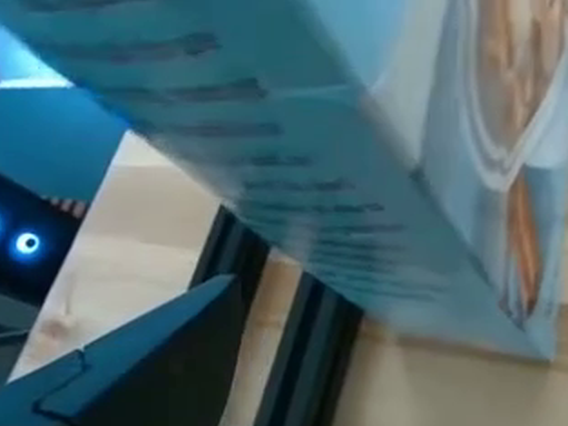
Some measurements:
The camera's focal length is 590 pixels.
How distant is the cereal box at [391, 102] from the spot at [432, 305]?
3.7 inches
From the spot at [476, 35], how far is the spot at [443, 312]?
3.4 inches
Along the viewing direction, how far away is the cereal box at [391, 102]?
3.4 inches
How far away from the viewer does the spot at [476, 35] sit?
4.5 inches
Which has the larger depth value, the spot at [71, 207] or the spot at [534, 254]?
the spot at [71, 207]
